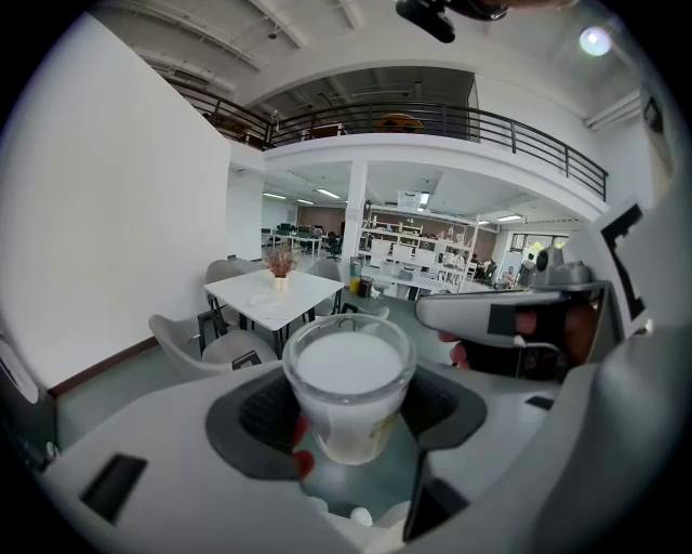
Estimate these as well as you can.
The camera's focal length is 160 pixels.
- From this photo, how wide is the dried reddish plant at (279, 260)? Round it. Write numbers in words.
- six inches
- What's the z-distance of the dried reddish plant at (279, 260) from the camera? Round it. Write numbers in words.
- thirty-five inches
